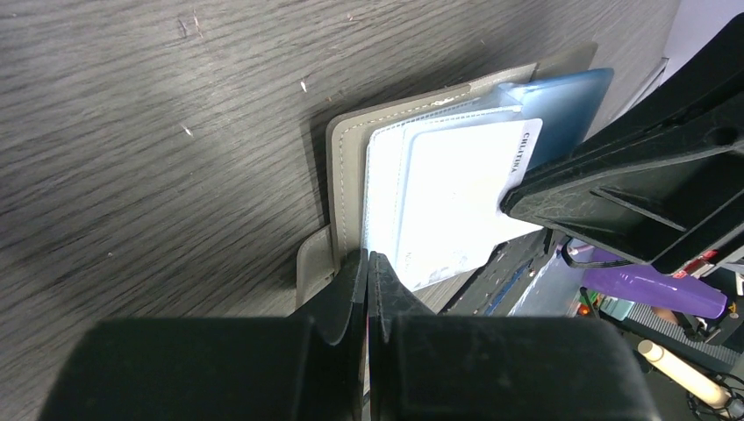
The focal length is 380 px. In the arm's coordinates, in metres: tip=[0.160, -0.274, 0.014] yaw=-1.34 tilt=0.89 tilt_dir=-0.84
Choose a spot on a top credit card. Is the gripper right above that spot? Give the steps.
Top credit card: at (456, 189)
Spot straight below the gripper: (353, 252)
Gap right in the image ≈ 0.037 m
Gap up in the image ≈ 0.023 m
Image right, in the arm's axes = (cos(yaw), sin(yaw)) = (cos(-1.34), sin(-1.34)) = (0.229, -0.973)
Image up, in the arm's axes = (-sin(yaw), cos(yaw)) = (0.973, 0.229)
Move = gap right × image right + gap up × image up = 0.037 × (0.229, -0.973) + 0.023 × (0.973, 0.229) = (0.031, -0.031) m
Target = tip + move = (0.160, -0.274) + (0.031, -0.031) = (0.191, -0.305) m
Length of the move = √(0.031² + (-0.031)²) = 0.044 m
Lined up (within 0.02 m)? 0.044 ≥ 0.02, so no
